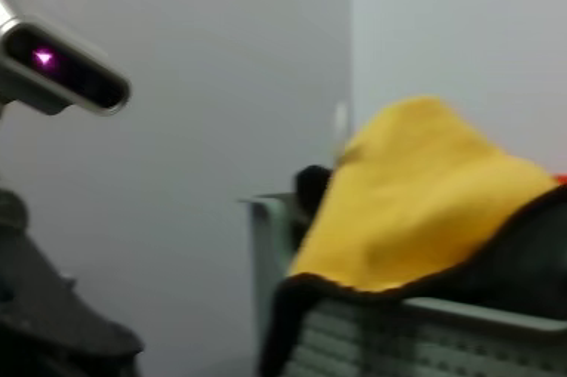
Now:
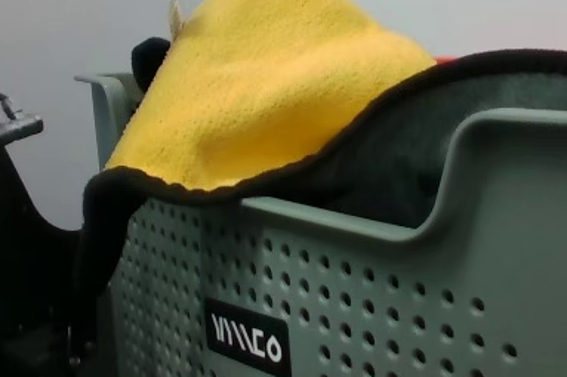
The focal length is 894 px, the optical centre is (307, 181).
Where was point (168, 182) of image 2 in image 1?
[342, 285]
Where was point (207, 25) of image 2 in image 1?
[364, 155]
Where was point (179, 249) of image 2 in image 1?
[338, 344]
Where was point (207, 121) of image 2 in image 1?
[373, 234]
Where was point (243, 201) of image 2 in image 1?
[405, 301]
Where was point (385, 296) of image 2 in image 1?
out of view
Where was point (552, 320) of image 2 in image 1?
out of view
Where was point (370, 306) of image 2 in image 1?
out of view
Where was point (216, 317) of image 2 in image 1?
out of view
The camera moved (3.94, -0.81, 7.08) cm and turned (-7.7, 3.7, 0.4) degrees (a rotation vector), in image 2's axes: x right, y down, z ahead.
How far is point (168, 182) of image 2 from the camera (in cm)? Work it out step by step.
In image 1: (342, 285)
Lens distortion: small
Corrected for the turn = (342, 285) rotated by (7.7, -3.7, -0.4) degrees = (284, 164)
Shift in x = 284 - 168 = 116 px
Pixels from centre = 284 - 307 = -23 px
Depth = (focal length * move right - pixels from centre * move ahead) / shift = (894 * 3.94 - (-23) * 7.08) / 116 = (3522.36 - (-162.84)) / 116 = 3685.2 / 116 = 31.8 cm
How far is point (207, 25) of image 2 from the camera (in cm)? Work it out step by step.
In image 1: (364, 155)
Lens distortion: small
Corrected for the turn = (364, 155) rotated by (7.7, -3.7, -0.4) degrees = (306, 33)
Shift in x = 306 - 207 = 99 px
Pixels from centre = 306 - 307 = -1 px
Depth = (focal length * move right - pixels from centre * move ahead) / shift = (894 * 3.94 - (-1) * 7.08) / 99 = (3522.36 - (-7.08)) / 99 = 3529.44 / 99 = 35.7 cm
